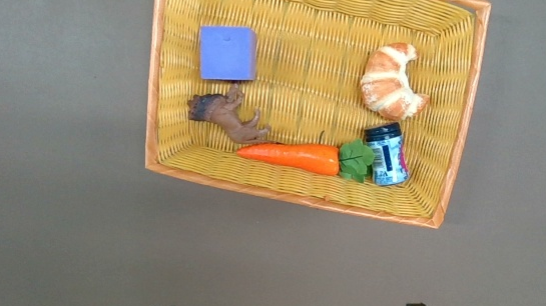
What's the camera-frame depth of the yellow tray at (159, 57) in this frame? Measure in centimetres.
46.4 cm
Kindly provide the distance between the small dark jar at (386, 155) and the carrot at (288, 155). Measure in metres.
0.130 m
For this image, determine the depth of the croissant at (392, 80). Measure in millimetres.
483 mm
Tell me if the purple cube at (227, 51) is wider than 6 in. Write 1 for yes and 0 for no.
0
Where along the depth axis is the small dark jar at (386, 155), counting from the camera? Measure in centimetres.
50.0 cm
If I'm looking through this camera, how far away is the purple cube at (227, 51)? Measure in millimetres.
463 mm
